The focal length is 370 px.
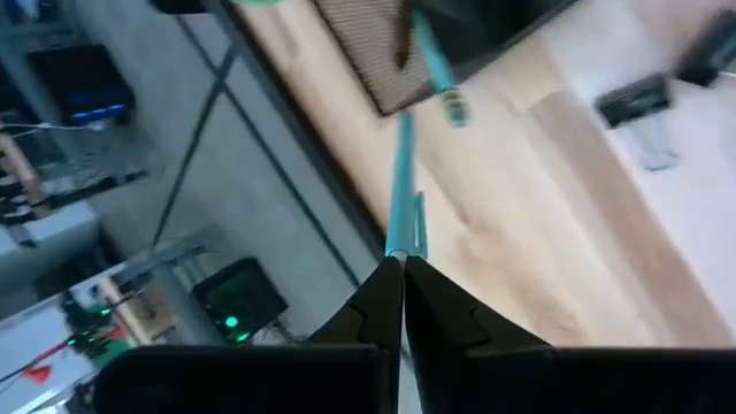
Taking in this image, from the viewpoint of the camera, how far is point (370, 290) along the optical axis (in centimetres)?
8.1

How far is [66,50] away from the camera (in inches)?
103.24

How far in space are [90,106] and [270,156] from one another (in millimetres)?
1673

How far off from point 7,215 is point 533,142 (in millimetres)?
3674

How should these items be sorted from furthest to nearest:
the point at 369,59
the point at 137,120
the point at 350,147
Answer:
the point at 137,120 > the point at 350,147 > the point at 369,59

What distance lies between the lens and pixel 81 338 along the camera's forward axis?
2337 millimetres

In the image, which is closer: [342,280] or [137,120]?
[342,280]

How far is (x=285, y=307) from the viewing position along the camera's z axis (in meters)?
2.53

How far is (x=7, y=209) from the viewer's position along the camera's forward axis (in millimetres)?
2677

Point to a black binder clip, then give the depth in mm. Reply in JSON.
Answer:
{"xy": [635, 104], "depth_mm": 213}

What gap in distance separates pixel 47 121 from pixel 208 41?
1.62 m

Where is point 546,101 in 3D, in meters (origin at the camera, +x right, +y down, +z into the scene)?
(0.118, -0.073, 0.248)

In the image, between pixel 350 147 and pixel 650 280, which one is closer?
pixel 650 280

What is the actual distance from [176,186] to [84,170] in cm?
78.0

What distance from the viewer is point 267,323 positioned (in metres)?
2.40

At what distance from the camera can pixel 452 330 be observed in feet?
0.21

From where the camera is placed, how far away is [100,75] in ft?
8.91

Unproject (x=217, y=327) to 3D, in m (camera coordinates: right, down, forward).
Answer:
(-0.923, 0.706, 2.242)
